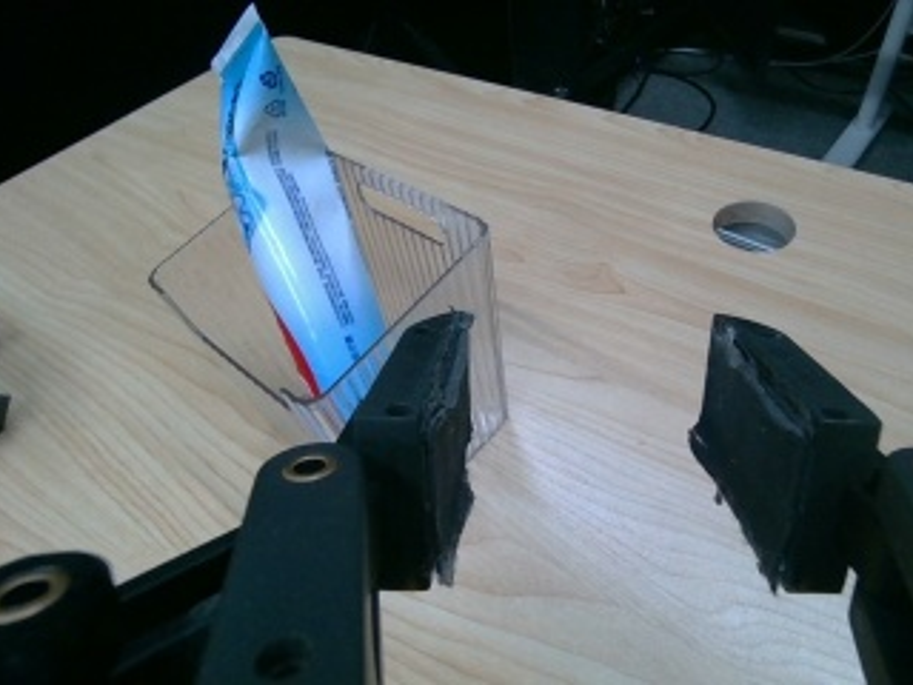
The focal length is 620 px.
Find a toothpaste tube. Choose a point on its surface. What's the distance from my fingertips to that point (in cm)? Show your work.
Where the fingertips would meet: pixel (586, 390), depth ≈ 11.2 cm
Toothpaste tube: pixel (289, 206), depth ≈ 24.4 cm
Forward = object depth - fingertip depth = 24.4 - 11.2 = 13.2 cm
Right of the fingertips ≈ -10.7 cm
Down from the fingertips ≈ -6.3 cm
Distance = √(forward² + right² + down²) = √(13.2² + (-10.7)² + (-6.3)²) = 18.1 cm
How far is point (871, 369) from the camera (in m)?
0.308
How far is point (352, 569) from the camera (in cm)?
5.6
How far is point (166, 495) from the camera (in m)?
0.296
